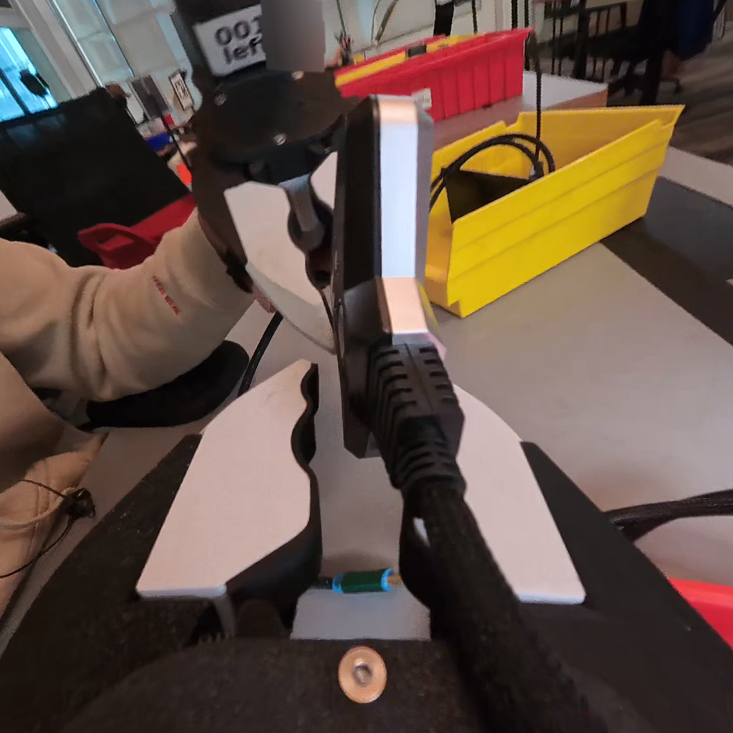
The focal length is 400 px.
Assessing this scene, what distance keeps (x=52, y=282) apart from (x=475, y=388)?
408 millimetres

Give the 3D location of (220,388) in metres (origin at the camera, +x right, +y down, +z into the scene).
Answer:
(-0.149, 0.024, 0.412)

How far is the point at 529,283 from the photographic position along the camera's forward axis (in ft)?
1.42

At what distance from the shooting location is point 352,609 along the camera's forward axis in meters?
0.22

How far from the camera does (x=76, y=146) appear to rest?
1036 millimetres

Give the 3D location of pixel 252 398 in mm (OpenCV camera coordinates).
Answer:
(-30, 9, 106)

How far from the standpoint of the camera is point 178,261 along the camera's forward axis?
32.8 centimetres

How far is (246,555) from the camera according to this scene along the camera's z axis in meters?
0.07

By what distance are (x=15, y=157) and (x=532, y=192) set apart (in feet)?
3.71

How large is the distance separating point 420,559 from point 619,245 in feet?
1.59

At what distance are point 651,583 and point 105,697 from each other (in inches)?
3.10

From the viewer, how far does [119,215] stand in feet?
3.52

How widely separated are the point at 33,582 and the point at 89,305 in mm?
243

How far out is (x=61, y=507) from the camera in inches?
13.47

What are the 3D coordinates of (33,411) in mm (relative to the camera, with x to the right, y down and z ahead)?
(-306, 43, 369)

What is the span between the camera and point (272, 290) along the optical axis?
0.574 ft

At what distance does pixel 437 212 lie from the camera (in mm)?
564

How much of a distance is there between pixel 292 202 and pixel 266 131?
0.04 metres
